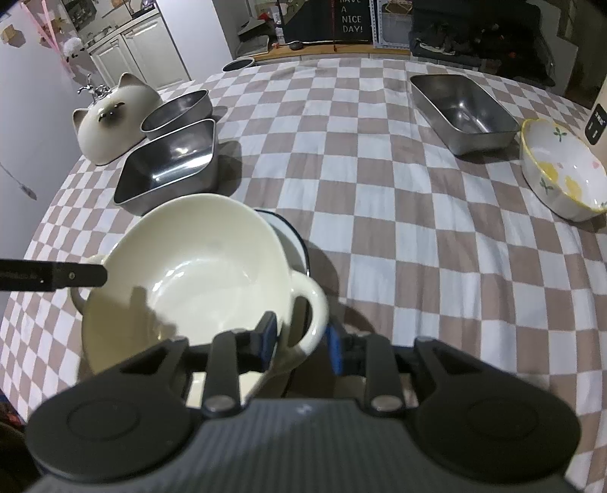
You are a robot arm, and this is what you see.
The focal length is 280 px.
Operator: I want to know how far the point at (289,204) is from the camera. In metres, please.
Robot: 0.271 m
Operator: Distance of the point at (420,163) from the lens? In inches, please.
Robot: 10.6 in
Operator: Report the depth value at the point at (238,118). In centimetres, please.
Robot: 36.4 cm
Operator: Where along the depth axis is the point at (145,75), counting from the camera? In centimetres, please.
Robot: 177.1 cm
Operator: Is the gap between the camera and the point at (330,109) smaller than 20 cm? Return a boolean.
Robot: false
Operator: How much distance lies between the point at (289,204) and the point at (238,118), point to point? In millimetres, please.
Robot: 193 mm
